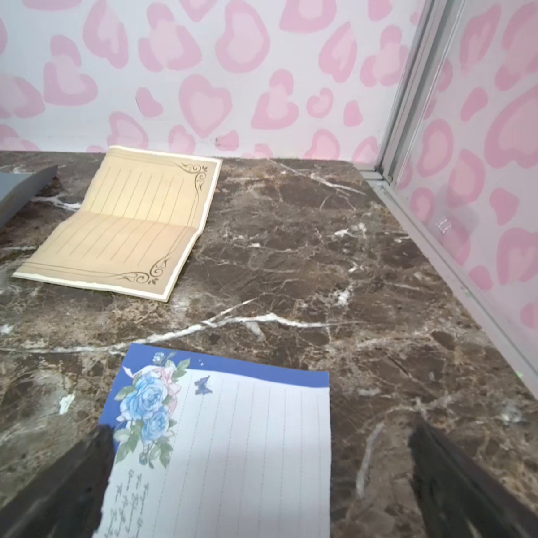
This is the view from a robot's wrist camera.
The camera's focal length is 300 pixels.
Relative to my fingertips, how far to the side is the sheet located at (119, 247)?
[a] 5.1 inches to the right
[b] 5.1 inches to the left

b

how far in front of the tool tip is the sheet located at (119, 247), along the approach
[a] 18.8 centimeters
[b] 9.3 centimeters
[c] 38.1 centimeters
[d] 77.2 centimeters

a

